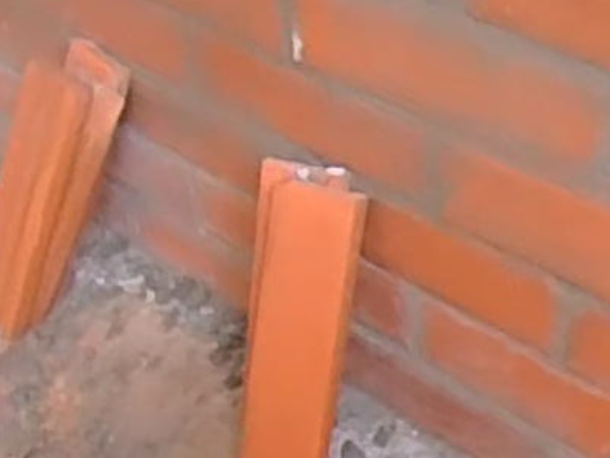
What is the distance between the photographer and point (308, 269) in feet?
2.442

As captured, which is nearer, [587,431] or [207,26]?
[587,431]

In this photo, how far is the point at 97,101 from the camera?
87.5 cm

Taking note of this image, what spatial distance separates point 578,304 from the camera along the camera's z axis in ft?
2.118

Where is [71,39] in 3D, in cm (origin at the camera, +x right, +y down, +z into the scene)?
(-19.1, -15.4, 93.5)

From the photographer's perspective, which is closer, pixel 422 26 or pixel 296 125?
pixel 422 26

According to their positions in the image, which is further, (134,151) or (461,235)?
(134,151)

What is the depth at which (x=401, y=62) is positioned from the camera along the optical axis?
0.667 metres

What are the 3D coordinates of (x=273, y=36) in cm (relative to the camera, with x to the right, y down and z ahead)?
(-2.0, -12.6, 74.5)

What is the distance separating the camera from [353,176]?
0.742m

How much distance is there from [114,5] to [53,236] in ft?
0.631

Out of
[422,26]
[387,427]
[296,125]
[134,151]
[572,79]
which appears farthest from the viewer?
[134,151]

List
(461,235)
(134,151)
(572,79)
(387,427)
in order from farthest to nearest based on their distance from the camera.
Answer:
(134,151)
(387,427)
(461,235)
(572,79)

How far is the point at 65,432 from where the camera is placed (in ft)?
2.876

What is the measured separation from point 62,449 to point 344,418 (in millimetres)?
217

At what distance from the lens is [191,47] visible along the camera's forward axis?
822 millimetres

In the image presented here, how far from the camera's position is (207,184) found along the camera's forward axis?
3.039 ft

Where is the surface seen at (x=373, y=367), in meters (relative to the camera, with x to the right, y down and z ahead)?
(0.052, 0.106, 0.848)

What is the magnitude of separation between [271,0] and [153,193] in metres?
0.299

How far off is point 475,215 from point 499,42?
0.415 ft

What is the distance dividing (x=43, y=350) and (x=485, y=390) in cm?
38.4

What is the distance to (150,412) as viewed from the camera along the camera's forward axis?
887 millimetres

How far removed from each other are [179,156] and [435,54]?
0.348 metres
